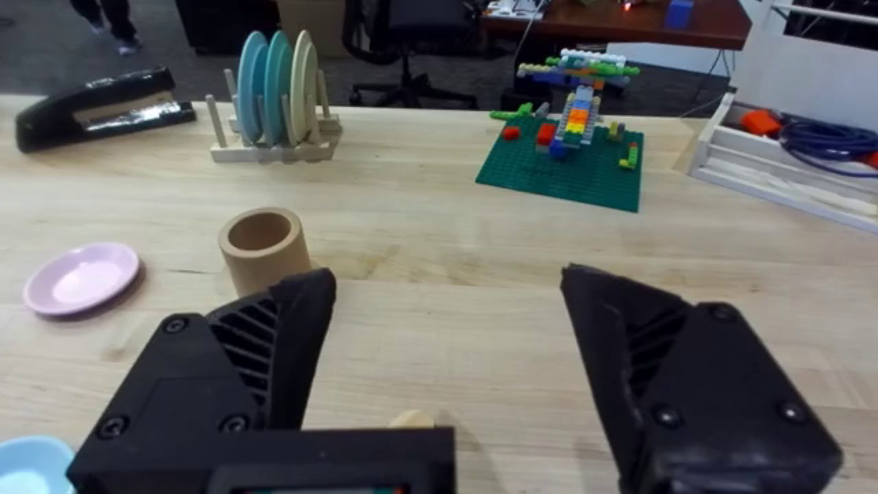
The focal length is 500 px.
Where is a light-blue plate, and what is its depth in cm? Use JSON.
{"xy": [251, 67], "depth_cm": 48.6}
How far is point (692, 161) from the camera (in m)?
0.520
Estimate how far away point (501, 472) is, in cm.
28.6
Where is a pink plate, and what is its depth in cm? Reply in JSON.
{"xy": [89, 273], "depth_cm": 40.3}
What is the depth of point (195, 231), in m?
0.453
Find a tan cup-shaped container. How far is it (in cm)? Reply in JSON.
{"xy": [269, 233], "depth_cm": 38.9}
